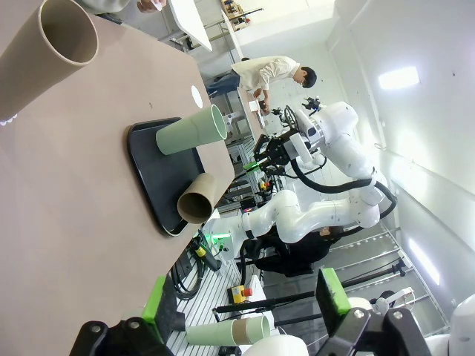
Input: Poking the black tray seen at (164, 176) so it moves away from the image's vertical centre line: right or left side?
Output: right
Input: A card covers exactly one half of the image, left or right. Which half must it be if the part of the black tray seen at (164, 176) is hidden?
Output: left
